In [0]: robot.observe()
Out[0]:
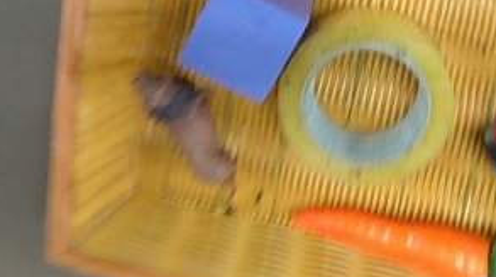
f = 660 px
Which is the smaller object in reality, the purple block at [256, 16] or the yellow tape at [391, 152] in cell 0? The purple block.
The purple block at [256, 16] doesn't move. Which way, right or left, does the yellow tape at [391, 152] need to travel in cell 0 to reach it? Left.
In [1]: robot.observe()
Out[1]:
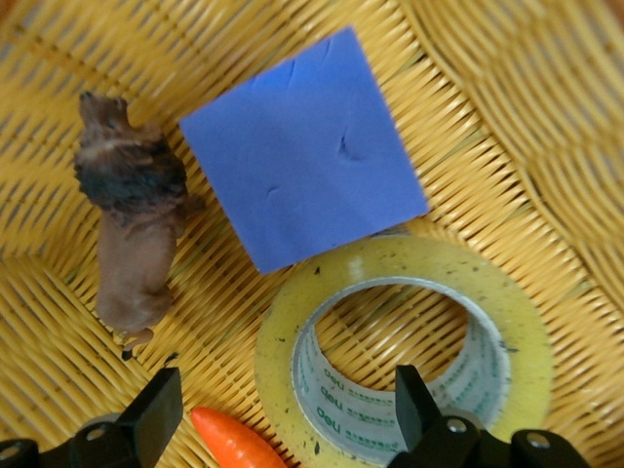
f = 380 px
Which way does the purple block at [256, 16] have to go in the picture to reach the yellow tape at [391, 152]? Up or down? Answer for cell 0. Down.
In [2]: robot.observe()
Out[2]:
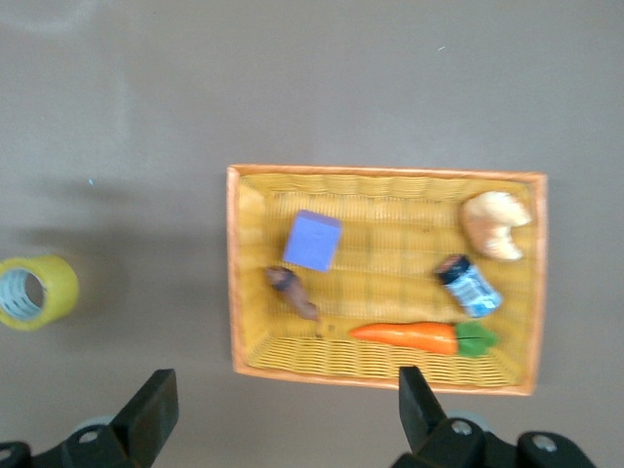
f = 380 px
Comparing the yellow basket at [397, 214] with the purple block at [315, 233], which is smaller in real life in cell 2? The purple block.
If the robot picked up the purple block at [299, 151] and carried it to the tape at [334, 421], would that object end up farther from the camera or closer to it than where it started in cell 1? Farther.
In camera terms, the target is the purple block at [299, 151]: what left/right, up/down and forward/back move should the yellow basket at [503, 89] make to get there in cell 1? Left by 75 mm, then down by 30 mm, then back by 29 mm.
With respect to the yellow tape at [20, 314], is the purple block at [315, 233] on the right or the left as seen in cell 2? Right.
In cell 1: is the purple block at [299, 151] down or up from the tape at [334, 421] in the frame Up.
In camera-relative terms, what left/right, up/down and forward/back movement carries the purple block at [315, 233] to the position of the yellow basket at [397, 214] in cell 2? Right by 115 mm, then up by 28 mm, then forward by 48 mm.
